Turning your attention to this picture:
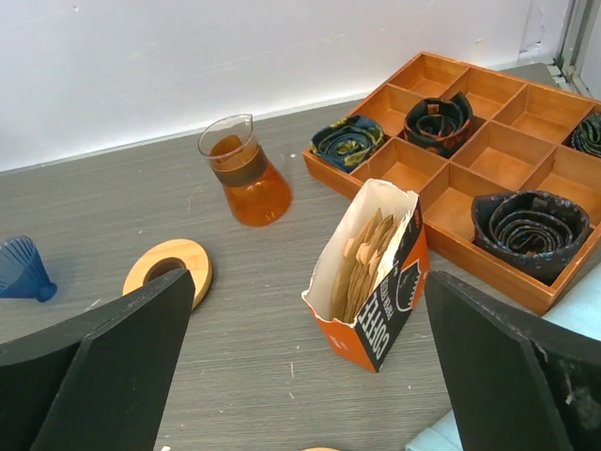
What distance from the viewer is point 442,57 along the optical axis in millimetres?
595

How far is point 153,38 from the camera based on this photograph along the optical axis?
0.639 metres

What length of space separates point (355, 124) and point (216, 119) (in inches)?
12.10

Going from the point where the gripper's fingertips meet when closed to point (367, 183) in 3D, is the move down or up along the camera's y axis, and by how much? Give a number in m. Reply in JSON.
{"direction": "up", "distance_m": 0.059}

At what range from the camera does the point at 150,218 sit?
0.639 meters

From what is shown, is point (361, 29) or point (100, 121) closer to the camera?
point (361, 29)

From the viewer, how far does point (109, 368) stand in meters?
0.092

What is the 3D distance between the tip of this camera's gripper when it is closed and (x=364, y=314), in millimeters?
184

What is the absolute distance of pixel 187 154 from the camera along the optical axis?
0.711m

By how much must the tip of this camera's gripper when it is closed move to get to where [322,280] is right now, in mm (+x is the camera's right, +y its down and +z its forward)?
(17, 27, 195)

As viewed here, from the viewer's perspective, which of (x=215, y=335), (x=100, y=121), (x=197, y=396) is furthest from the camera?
(x=100, y=121)

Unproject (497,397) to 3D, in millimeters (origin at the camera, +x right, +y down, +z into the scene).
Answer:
(46, 40, 92)

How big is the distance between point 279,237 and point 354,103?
0.898ft

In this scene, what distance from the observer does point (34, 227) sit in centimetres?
71.1

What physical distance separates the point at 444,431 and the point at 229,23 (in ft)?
1.966

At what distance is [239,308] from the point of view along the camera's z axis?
0.496 metres

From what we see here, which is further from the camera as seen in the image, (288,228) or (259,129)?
(259,129)

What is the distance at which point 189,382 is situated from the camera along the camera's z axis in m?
0.457

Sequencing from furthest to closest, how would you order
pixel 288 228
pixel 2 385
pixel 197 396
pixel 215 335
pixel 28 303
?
1. pixel 28 303
2. pixel 288 228
3. pixel 215 335
4. pixel 197 396
5. pixel 2 385

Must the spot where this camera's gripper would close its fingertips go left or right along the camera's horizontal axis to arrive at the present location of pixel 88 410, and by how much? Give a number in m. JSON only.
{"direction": "left", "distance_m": 0.046}

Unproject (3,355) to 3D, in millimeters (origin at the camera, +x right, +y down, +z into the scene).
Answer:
(-53, 23, 74)

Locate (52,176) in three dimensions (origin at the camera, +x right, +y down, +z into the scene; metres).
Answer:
(-0.476, -0.095, 0.792)

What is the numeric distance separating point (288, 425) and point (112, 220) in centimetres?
44.4

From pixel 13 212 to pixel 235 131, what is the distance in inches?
20.16

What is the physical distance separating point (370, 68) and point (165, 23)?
324 millimetres

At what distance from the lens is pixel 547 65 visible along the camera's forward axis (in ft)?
2.049

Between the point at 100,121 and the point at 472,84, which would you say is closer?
the point at 472,84
